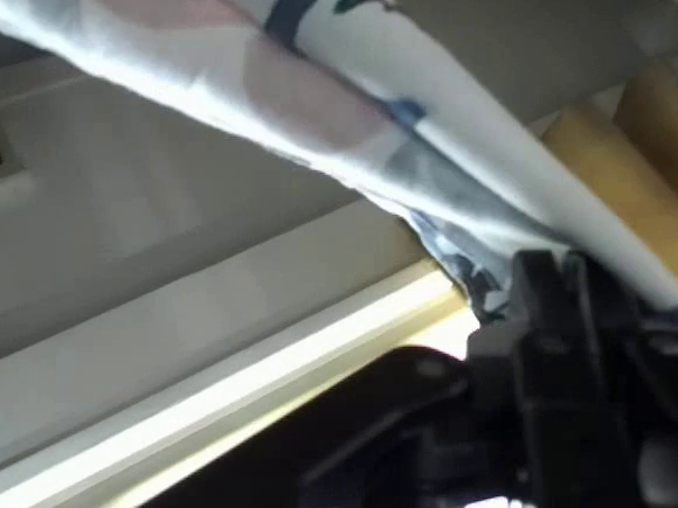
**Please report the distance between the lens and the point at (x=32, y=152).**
The camera is 1231 mm from the point at (x=32, y=152).

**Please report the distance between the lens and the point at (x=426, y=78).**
The camera is 154 mm from the point at (x=426, y=78).

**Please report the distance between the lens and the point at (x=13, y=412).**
The camera is 1039 mm from the point at (x=13, y=412).

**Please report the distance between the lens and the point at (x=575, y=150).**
The camera is 976 mm from the point at (x=575, y=150).

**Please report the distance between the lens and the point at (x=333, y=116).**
The camera is 157 mm from the point at (x=333, y=116).

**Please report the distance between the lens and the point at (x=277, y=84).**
The camera is 158 mm from the point at (x=277, y=84).

